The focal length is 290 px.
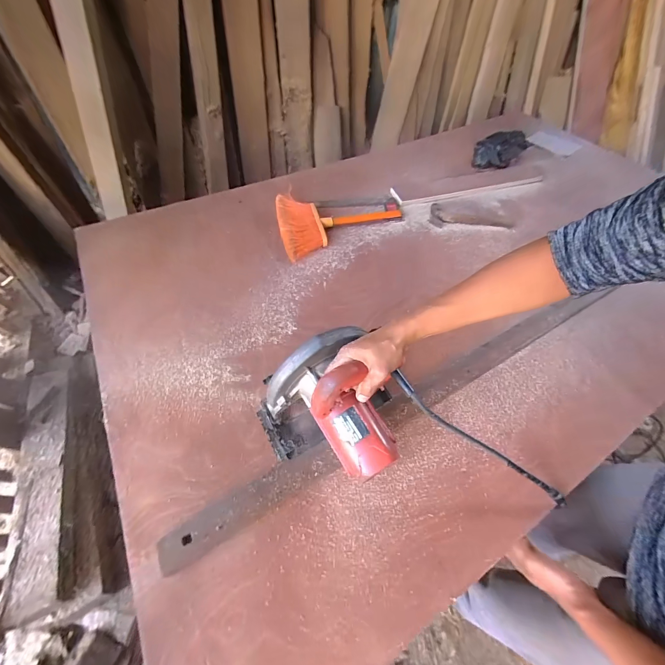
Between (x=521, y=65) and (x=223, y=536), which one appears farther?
(x=521, y=65)

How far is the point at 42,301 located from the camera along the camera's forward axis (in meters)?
1.387

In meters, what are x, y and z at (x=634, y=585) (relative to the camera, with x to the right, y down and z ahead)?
(0.431, 0.361, 0.417)

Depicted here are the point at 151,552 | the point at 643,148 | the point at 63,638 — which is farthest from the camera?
the point at 643,148

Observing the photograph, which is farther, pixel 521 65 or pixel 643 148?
pixel 643 148

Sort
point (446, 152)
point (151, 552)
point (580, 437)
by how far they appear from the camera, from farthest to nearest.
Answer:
point (446, 152) → point (580, 437) → point (151, 552)

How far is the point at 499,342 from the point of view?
2.207 ft

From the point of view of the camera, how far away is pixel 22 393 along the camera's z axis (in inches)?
43.84

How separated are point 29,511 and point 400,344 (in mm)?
1174

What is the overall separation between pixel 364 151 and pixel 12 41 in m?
1.810

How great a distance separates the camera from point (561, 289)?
0.373 metres

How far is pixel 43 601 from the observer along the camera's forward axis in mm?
717

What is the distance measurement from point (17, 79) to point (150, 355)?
1401 millimetres

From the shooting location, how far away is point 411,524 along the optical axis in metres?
0.479

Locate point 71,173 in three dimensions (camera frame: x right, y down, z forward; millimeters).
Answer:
(-1287, -783, 1440)

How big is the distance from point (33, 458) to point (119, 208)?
3.680 ft

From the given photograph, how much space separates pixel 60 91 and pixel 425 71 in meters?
1.569

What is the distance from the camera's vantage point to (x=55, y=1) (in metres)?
1.084

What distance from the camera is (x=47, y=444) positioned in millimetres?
964

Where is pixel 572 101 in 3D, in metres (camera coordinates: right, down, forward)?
(1.329, -1.277, 1.618)

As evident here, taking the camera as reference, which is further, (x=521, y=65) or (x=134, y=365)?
(x=521, y=65)

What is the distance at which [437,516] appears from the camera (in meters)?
0.486

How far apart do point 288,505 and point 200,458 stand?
0.588 feet
